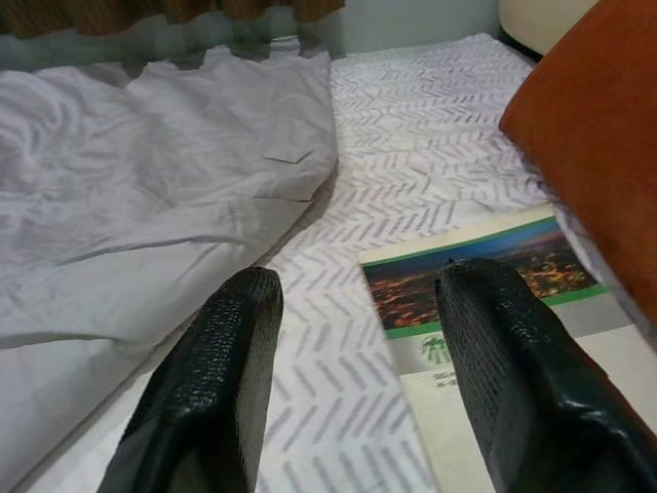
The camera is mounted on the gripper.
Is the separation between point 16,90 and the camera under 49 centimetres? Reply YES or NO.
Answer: NO.
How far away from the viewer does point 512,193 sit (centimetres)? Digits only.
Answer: 48.4
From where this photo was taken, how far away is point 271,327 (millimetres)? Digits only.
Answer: 92
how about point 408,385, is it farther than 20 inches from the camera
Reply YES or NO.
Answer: NO.
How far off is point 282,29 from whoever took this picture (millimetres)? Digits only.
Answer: 904
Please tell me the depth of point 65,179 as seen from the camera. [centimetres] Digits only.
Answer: 59.1
